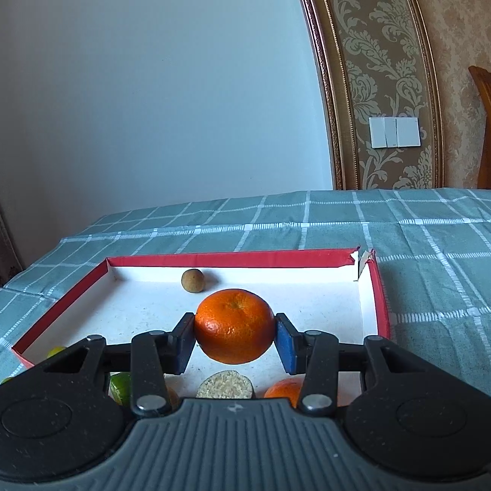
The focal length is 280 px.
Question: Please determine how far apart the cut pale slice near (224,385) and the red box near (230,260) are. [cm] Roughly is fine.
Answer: 16 cm

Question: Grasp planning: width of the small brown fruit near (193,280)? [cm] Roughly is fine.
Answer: 3 cm

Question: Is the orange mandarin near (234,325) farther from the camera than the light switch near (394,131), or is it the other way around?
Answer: the light switch

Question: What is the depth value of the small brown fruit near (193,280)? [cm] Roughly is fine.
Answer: 29 cm

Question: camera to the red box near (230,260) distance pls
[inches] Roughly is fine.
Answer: 12 in

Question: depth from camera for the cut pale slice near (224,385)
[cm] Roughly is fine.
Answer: 15 cm

